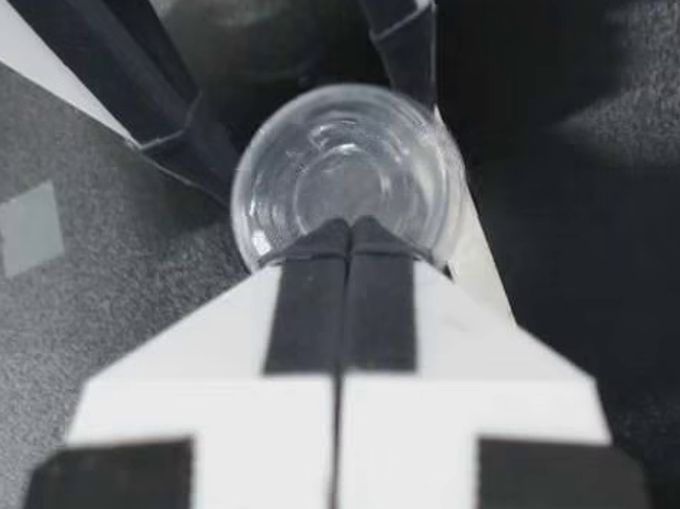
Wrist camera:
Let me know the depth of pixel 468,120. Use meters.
0.200
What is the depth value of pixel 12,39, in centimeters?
14.5
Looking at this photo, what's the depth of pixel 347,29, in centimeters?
21.8
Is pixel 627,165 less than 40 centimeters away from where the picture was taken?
yes
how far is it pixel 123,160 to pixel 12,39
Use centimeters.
9.0
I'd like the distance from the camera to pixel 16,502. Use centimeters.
22.0
